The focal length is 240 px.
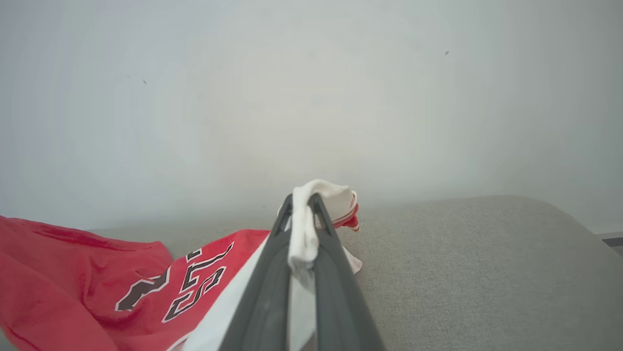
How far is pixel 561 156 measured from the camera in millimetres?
470

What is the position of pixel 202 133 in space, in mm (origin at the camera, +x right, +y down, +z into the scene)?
(-235, -127, 513)

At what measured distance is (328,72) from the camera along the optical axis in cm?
43.1

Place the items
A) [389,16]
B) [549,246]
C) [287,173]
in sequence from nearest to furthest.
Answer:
1. [549,246]
2. [389,16]
3. [287,173]

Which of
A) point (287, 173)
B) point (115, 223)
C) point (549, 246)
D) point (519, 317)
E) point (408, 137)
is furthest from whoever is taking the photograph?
point (115, 223)

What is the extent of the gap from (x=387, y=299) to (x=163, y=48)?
1.804 ft

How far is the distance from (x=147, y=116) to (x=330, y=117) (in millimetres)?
391

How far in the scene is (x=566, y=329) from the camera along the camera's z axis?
0.204 m

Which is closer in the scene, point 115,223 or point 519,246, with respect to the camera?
point 519,246

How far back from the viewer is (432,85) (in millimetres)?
427

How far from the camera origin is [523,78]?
0.406 metres

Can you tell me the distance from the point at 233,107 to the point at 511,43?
0.503m

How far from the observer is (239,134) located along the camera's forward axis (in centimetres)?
50.8

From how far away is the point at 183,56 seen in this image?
43.7 cm

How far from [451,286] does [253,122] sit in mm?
435

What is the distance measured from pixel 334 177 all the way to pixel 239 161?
0.219 m

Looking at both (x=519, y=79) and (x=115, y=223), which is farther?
(x=115, y=223)

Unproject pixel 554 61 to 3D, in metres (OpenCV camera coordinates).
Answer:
(0.415, -0.224, 0.387)

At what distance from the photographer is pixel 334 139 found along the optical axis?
49.5 cm

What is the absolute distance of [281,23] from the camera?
1.309 feet

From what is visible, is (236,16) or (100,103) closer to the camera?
(236,16)

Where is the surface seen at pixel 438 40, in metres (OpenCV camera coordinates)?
(0.211, -0.253, 0.392)

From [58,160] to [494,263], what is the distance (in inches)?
36.58
